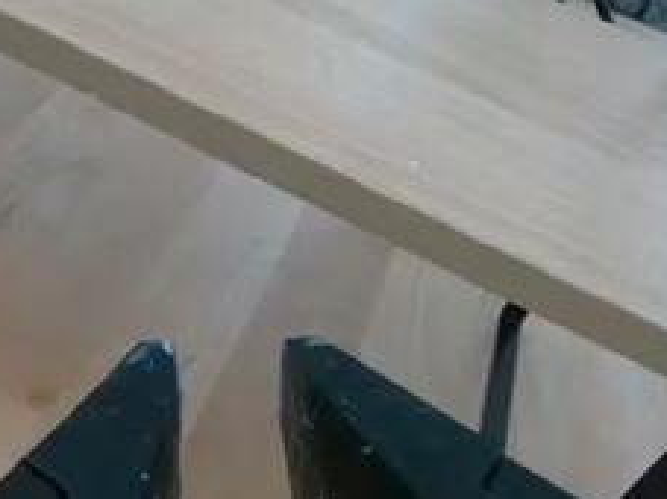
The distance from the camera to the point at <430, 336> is 0.446 meters.
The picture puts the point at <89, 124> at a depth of 0.462 meters.
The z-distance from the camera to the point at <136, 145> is 0.464 meters.
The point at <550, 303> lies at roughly 0.237 meters from the camera.
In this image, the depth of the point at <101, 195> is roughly 0.426 meters.
